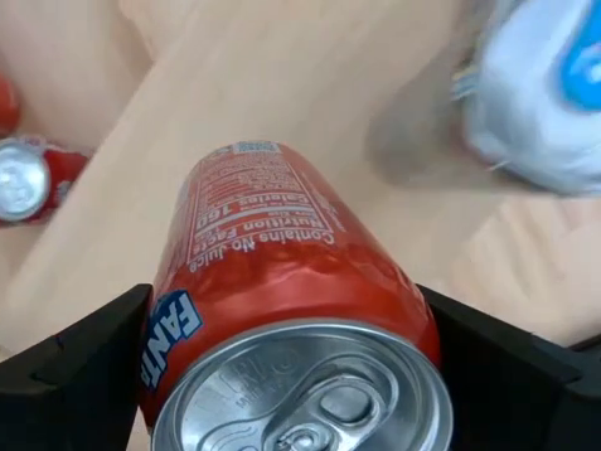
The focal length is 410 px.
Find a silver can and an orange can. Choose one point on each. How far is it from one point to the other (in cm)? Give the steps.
Silver can: at (563, 102), depth ≈ 8.3 cm
Orange can: at (285, 314), depth ≈ 6.8 cm
Gap across the image ≈ 7.2 cm
Depth gap = 8.3 - 6.8 = 1.5 cm
Straight-line distance = √(gap across the image² + depth gap²) = √(7.2² + 1.5²) = 7.4 cm
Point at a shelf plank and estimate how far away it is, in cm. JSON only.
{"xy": [261, 87], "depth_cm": 22.1}
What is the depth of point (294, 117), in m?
0.221
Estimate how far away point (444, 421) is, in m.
0.076
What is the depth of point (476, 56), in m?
0.087
